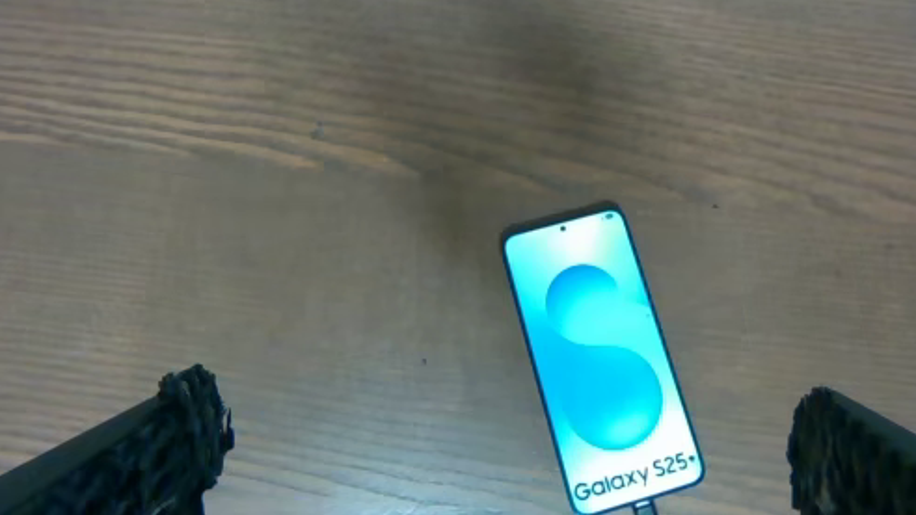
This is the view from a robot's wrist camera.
Operator: For alignment with the phone @ column 628, row 452, how should the TCP move sideways and vertically in the tool frame? Measure in m.
Robot: 0.06 m to the right, 0.19 m down.
Operator: how far do I still have to push forward to be even with the phone @ column 628, row 452
Measure in m.
Robot: 0.16 m.
